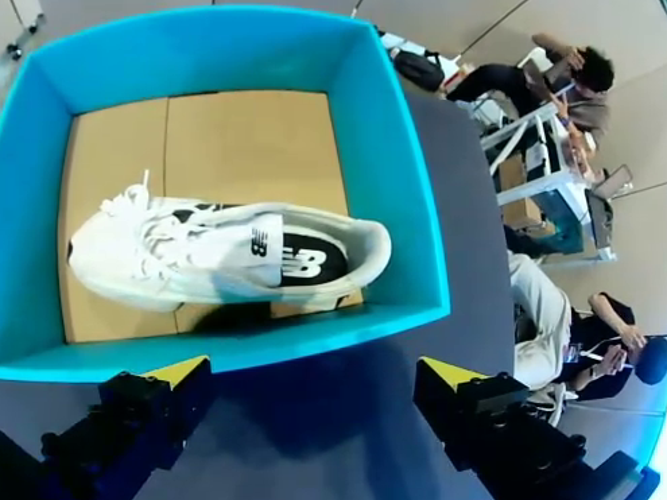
[request] I'm trying to tell which is farther from the camera, the spot at pixel 275,497 or the spot at pixel 419,182.
[reply] spot at pixel 275,497
[request] Quick one: depth of the spot at pixel 423,445, in mm? Just the number.
[reply] 338
[request] The spot at pixel 346,235 is how far from the camera, in mm? Just the number.
[reply] 248
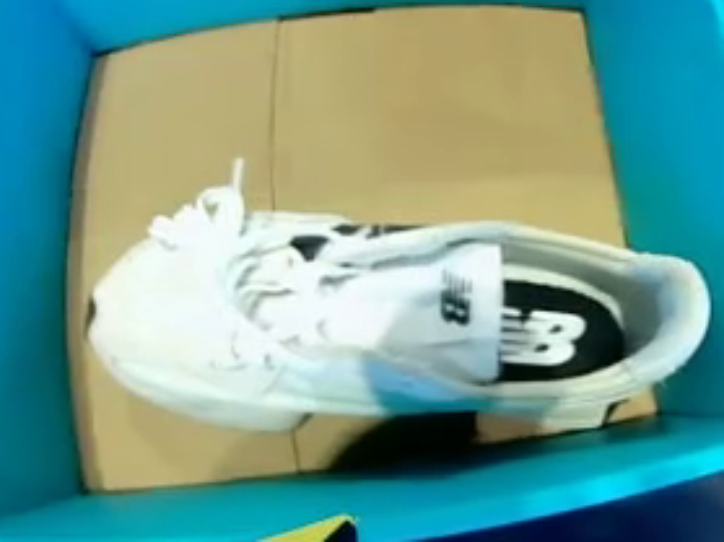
[request] I'm trying to tell which is farther from the camera, the spot at pixel 382,499 or the spot at pixel 188,216.
[reply] spot at pixel 188,216
[request] Quick one: depth of the spot at pixel 515,527, in mm? Just the number.
[reply] 275
[request] The spot at pixel 579,60 is how far from the camera, in mm? Just the number.
[reply] 331
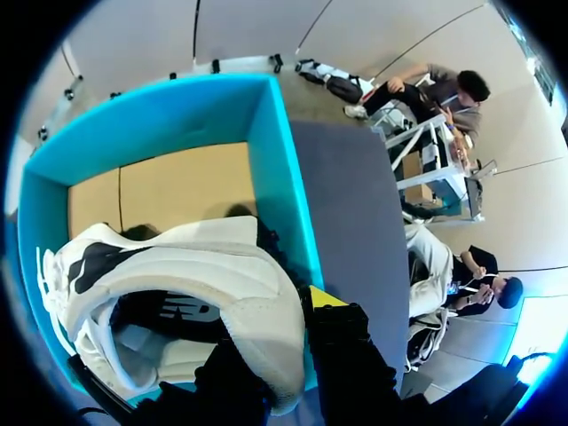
[request] I'm trying to tell which is farther from the camera, the spot at pixel 453,236 or the spot at pixel 328,236.
[reply] spot at pixel 453,236
[request] Quick one: depth of the spot at pixel 217,193, in mm? Just the number.
[reply] 239
[request] The spot at pixel 189,201 is how far from the camera, in mm? Just the number.
[reply] 224
